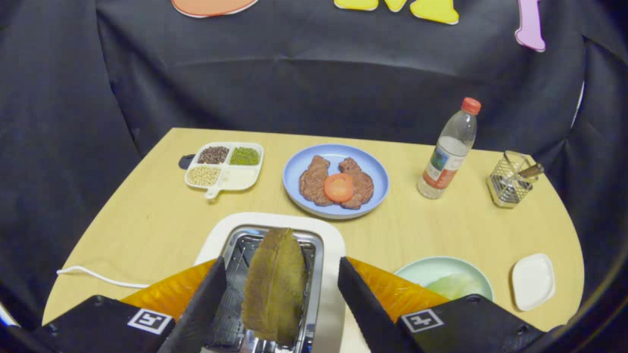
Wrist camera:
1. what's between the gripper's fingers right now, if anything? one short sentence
a brownish-green piece of something is between the fingers, though it's not clear if they're actually gripping it.
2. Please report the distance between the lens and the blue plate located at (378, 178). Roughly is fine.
about 48 cm
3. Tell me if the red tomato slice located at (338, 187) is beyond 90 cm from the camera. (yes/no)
no
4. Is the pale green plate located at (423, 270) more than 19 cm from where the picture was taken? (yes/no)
yes
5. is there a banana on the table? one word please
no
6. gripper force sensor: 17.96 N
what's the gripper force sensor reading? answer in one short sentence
the gripper force sensor reads 17.96 N.
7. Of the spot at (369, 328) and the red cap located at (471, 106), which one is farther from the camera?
the red cap located at (471, 106)
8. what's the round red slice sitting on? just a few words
the blue plate
